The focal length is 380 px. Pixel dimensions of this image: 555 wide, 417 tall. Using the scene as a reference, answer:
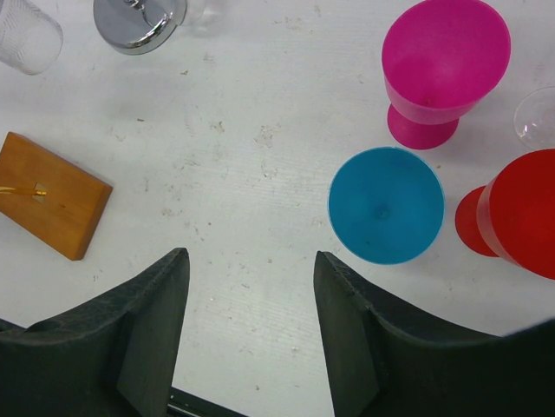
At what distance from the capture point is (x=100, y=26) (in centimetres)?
53.4

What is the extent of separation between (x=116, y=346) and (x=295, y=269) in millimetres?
393

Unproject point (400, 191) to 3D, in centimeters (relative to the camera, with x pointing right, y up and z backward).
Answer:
(9.1, 1.3, -28.5)

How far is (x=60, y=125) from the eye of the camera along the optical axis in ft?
1.861

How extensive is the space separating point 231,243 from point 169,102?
0.216 meters

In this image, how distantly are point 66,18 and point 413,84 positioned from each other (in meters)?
0.569

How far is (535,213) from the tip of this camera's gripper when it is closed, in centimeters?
20.5

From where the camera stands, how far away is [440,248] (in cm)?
41.7

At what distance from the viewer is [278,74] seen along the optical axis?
0.476m

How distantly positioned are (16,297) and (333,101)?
564 mm

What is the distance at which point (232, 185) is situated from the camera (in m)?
0.485

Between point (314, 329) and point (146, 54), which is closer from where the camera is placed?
point (314, 329)

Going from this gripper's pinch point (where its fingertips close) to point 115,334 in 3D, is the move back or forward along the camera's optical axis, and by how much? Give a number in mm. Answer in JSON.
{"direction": "back", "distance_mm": 79}

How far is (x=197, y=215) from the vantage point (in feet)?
1.626

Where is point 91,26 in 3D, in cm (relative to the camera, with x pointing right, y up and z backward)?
(-28.8, 28.1, -56.1)

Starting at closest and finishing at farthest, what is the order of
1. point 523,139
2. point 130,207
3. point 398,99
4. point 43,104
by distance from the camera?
point 398,99 → point 523,139 → point 130,207 → point 43,104

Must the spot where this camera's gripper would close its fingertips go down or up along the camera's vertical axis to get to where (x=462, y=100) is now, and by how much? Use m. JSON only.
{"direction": "up", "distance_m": 0.093}

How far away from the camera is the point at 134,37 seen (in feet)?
1.697

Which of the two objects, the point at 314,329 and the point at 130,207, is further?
the point at 130,207

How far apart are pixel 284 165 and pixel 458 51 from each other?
23.8cm

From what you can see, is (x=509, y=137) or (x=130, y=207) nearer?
(x=509, y=137)

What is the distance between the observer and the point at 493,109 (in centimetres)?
41.1

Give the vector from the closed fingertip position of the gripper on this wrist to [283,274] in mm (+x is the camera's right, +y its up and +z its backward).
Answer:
(17, -62, -312)

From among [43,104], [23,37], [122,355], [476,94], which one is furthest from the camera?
[43,104]

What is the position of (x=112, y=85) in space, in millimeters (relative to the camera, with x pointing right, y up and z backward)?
(-246, 182, -544)

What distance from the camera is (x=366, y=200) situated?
0.290 meters

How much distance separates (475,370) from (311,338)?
1.382 ft
